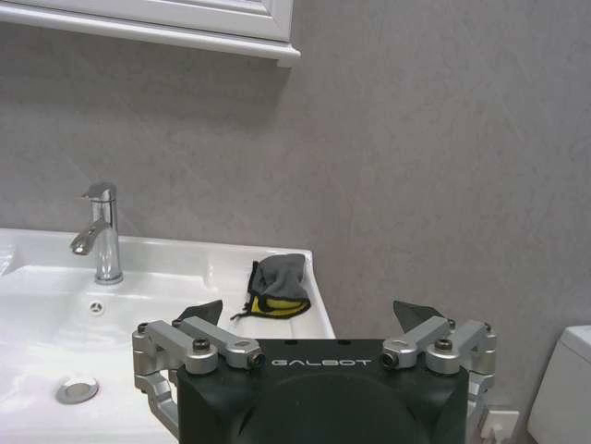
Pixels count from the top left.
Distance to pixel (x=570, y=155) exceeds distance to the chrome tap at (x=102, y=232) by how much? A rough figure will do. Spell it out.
five inches

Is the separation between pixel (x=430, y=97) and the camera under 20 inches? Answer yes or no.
no

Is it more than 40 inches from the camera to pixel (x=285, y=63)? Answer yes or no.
no

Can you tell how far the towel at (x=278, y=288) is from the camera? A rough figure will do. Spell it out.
twenty-five inches

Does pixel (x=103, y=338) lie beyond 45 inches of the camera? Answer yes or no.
no

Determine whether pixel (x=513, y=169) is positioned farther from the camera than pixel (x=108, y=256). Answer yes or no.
yes

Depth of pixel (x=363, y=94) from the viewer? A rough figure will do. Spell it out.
twenty-eight inches

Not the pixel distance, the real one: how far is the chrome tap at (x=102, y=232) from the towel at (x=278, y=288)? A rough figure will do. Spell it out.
thirteen inches

